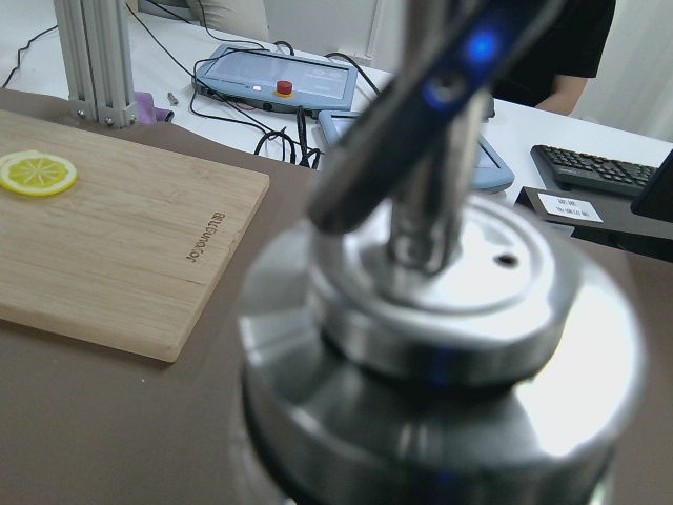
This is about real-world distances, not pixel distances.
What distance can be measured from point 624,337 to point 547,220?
0.552m

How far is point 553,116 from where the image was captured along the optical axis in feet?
3.654

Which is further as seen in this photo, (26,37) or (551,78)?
(551,78)

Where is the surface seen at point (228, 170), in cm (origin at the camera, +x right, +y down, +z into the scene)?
(-11.2, -8.2, 50.1)

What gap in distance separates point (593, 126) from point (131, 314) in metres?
1.102

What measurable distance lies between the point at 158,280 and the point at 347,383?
29.3 cm

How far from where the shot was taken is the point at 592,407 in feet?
0.355

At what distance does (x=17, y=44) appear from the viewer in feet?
3.025

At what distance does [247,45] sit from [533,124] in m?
0.649

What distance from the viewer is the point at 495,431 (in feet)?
0.345

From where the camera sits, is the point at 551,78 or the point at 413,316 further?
the point at 551,78

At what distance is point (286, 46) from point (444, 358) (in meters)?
1.141

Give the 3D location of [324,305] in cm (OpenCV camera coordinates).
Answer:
(-0.3, 1.3, 11.9)

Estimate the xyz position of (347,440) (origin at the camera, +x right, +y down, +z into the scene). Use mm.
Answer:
(2, 41, 106)

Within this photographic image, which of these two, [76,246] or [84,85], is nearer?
[76,246]

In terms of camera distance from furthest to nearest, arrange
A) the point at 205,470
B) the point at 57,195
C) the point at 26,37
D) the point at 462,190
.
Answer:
the point at 26,37
the point at 57,195
the point at 205,470
the point at 462,190

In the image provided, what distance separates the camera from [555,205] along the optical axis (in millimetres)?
667

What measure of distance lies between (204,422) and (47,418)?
0.303 ft

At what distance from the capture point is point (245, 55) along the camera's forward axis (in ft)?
3.286

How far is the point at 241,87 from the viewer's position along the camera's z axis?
2.876ft

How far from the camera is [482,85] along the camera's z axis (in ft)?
0.294

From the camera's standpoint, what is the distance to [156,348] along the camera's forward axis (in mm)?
331

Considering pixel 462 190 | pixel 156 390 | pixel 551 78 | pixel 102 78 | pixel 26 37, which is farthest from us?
pixel 551 78
